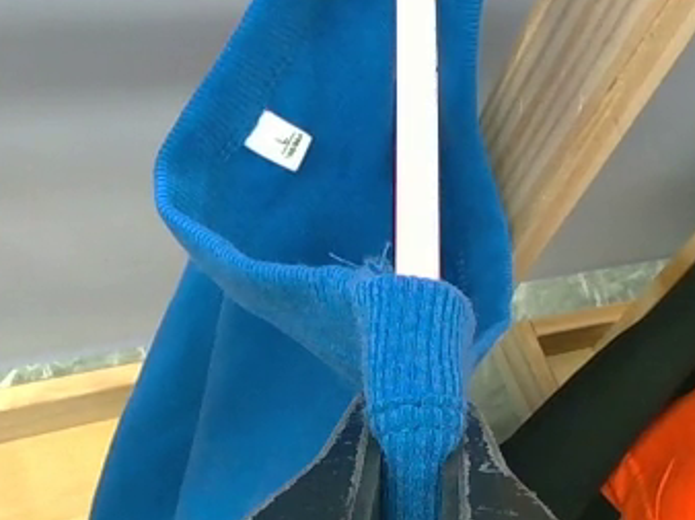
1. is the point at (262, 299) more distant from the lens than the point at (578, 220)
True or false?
false
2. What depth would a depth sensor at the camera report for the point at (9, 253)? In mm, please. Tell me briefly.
Approximately 516 millimetres.
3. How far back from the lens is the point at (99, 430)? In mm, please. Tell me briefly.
Roughly 577 millimetres from the viewpoint.
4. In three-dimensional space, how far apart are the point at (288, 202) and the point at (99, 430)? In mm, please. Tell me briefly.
approx 407 millimetres
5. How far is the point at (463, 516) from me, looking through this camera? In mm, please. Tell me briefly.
Maybe 87 millimetres.
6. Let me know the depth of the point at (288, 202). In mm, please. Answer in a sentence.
I'd estimate 225 millimetres.
